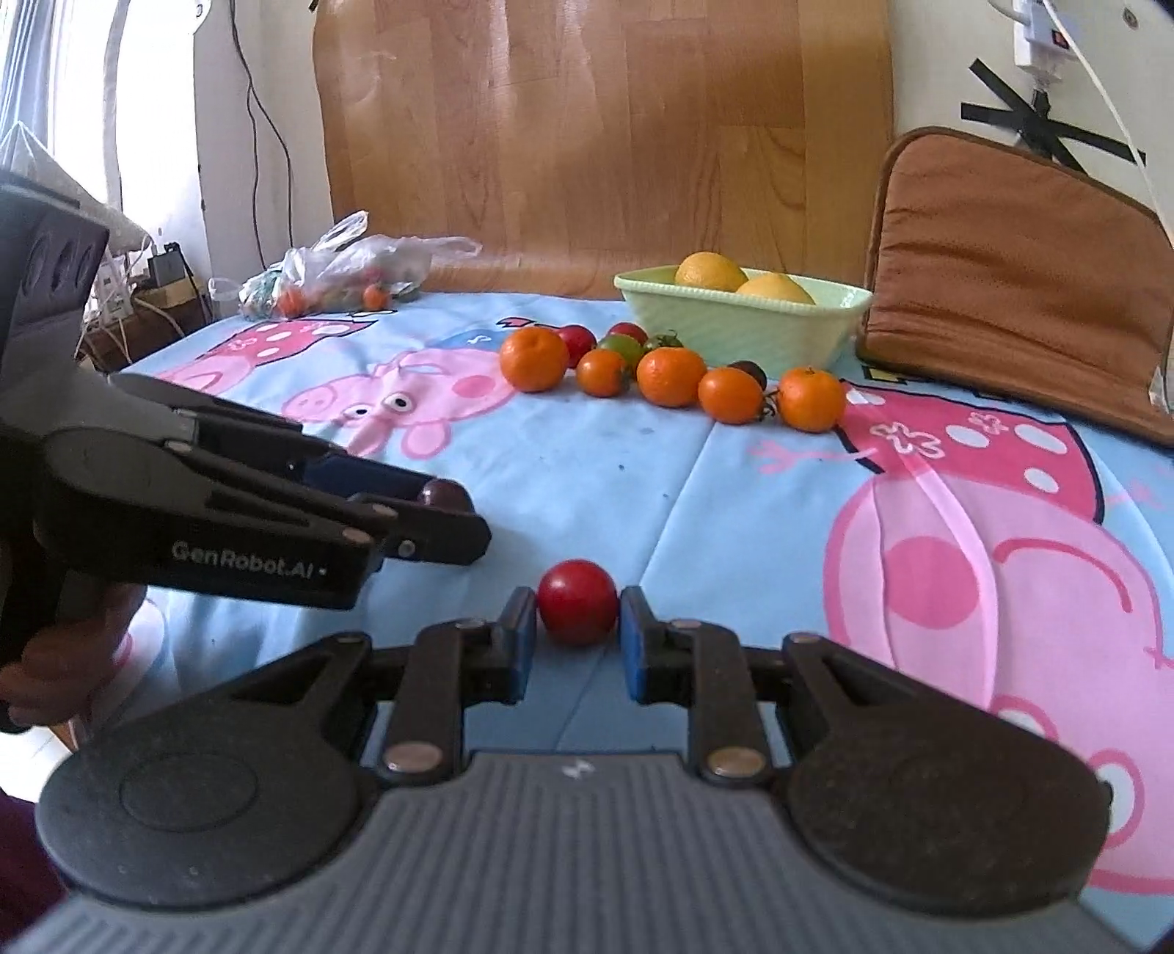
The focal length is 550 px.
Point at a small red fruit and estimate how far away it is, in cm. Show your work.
Pixel: (577, 591)
Edge pixels: (577, 559), (577, 646)
Size in the image = 646 − 559 = 87 px
Physical size ≈ 2.3 cm
Depth = focal length × physical size / size in the image = 550 × 2.3 / 87 = 14.5 cm
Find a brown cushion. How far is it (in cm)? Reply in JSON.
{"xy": [1017, 276], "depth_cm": 37.0}
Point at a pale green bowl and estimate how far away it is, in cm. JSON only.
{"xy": [723, 326], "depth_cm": 32.8}
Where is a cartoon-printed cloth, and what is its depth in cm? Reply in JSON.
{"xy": [980, 544], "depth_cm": 17.2}
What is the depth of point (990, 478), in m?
0.216
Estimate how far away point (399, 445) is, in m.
0.270
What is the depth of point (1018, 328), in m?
0.389
